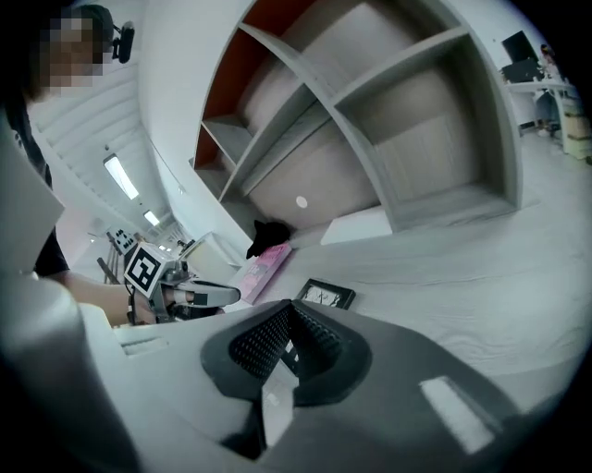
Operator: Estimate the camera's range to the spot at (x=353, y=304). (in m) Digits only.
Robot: 0.198
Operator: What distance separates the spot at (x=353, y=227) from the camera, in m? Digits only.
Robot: 0.364
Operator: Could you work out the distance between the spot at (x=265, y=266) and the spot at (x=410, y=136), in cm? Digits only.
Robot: 53.0
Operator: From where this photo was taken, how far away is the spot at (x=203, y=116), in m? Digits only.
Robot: 0.310
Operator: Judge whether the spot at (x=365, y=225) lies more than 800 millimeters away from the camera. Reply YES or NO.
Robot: NO
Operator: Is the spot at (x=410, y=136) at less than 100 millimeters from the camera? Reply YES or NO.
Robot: NO
